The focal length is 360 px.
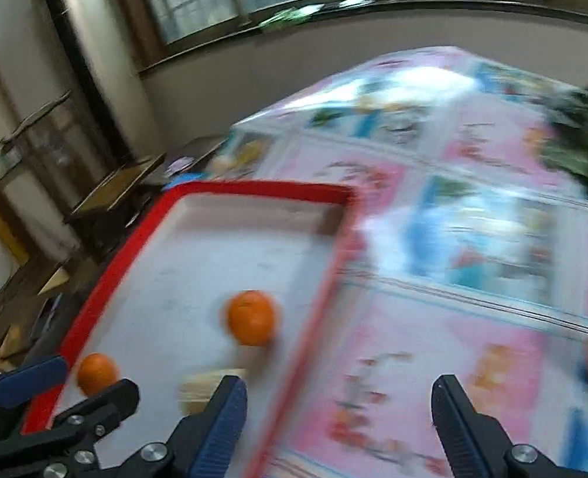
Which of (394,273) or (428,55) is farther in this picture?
(428,55)

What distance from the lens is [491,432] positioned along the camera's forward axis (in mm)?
72

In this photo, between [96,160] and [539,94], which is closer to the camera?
[539,94]

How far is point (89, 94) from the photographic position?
1.426 meters

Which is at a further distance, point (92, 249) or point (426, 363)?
point (92, 249)

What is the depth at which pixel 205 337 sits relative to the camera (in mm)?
235

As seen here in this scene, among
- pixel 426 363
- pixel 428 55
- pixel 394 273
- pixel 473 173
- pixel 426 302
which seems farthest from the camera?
pixel 428 55

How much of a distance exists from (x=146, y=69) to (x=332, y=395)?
6.442 feet

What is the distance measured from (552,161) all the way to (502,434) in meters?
0.321

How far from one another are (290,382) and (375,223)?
0.517 ft

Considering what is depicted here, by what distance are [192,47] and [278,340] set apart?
1.671 m

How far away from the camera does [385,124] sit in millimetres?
350

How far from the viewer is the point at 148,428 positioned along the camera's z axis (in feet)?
0.635

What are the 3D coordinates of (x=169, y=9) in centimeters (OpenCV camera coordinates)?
(-71.6, -128.8, 161.7)

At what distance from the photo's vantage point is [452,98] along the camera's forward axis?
36.1 cm

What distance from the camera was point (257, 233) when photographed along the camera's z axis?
0.299 meters

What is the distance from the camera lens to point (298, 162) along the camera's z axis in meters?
0.351

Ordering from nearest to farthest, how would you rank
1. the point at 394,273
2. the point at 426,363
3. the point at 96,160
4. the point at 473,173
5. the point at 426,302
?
the point at 426,363, the point at 426,302, the point at 394,273, the point at 473,173, the point at 96,160

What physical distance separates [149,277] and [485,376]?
0.271 metres

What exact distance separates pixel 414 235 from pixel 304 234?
8.5cm

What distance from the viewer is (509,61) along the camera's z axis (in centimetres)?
89.2

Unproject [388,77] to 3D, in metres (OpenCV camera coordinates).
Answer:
(0.110, -0.204, 0.405)

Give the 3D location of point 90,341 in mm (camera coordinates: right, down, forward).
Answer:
(-172, 78, 257)
